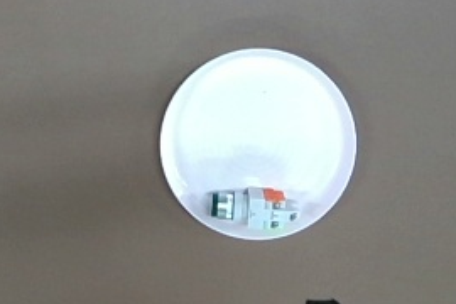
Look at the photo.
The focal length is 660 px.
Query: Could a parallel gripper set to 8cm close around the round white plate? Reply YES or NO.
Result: NO
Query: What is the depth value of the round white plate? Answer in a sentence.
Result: I'd say 62.9cm.
